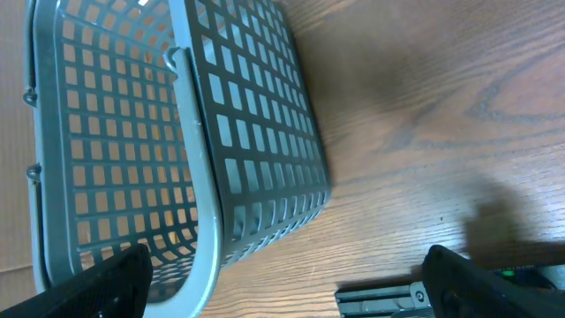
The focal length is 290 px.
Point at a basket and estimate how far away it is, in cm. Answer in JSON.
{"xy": [124, 76], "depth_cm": 39.5}
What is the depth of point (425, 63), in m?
0.36
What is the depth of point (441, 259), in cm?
8.3
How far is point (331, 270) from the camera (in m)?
0.41
